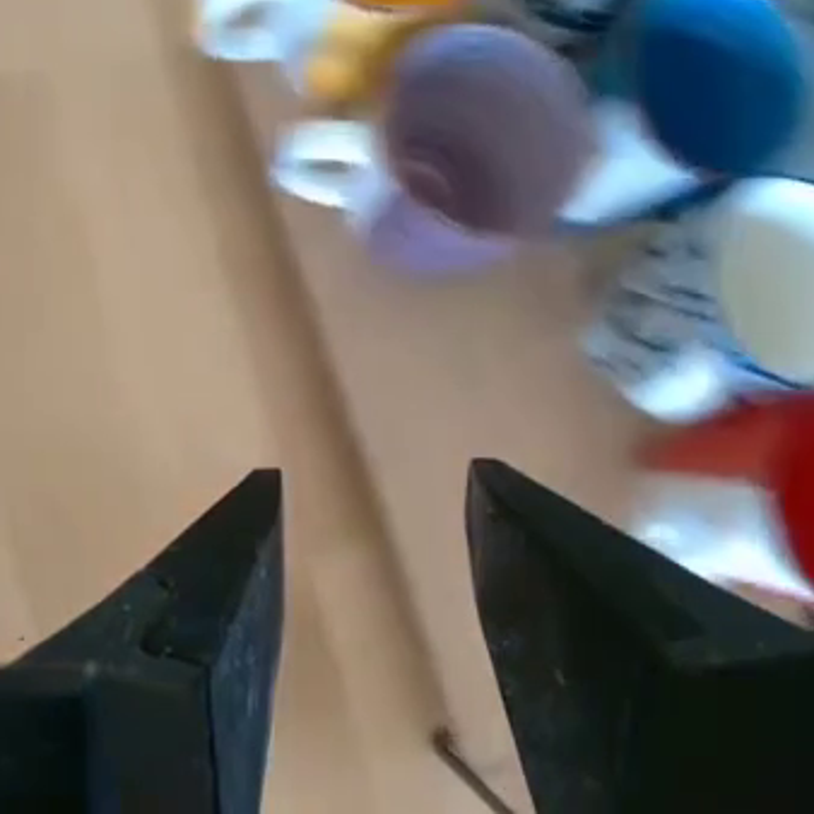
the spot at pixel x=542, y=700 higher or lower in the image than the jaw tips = Lower.
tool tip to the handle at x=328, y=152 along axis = 21.4 cm.
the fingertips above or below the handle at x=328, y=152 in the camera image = Below.
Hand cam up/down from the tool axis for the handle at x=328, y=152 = Up.
